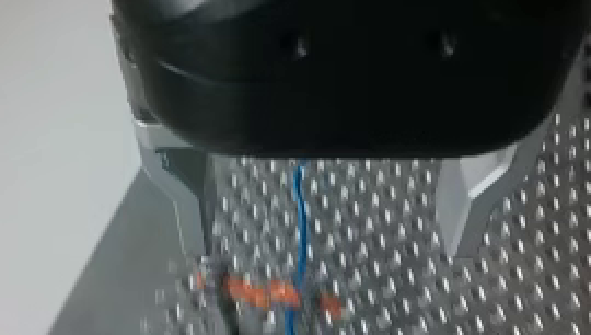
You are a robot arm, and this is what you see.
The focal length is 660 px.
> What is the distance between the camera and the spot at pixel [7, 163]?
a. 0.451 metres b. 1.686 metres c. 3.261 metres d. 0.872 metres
a
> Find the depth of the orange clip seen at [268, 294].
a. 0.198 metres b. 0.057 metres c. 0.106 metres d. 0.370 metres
d
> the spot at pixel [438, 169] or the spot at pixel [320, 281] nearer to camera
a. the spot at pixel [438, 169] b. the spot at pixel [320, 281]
b
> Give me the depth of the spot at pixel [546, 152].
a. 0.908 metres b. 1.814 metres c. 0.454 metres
c
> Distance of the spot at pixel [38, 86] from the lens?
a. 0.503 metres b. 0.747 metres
a
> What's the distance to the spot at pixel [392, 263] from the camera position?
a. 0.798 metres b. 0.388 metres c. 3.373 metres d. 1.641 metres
b
